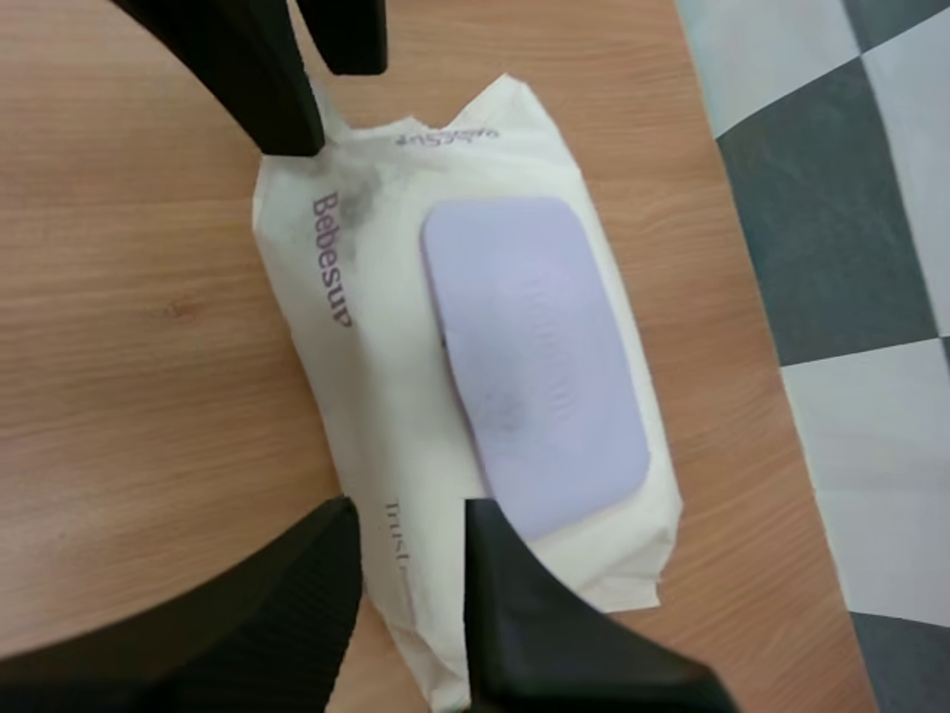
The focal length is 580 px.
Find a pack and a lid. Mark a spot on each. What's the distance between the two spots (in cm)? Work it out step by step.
Pack: at (364, 343), depth ≈ 18.0 cm
Lid: at (535, 364), depth ≈ 19.0 cm
Gap across the image ≈ 5.5 cm
Depth gap = 19.0 - 18.0 = 1.0 cm
Total distance = √(gap across the image² + depth gap²) = √(5.5² + 1.0²) = 5.6 cm
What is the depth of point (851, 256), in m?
0.323
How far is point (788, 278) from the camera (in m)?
0.353
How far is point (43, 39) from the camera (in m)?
0.211
